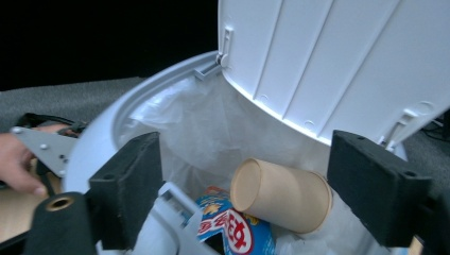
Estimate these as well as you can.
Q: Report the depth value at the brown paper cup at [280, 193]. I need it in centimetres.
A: 21 centimetres or so.
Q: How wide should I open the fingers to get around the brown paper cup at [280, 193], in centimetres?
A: Approximately 6 centimetres.
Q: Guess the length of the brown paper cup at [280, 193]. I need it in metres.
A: Roughly 0.10 metres at its longest.
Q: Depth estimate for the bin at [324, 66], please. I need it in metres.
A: Close to 0.16 metres.
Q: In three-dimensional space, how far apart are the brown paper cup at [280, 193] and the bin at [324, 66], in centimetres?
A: roughly 12 centimetres
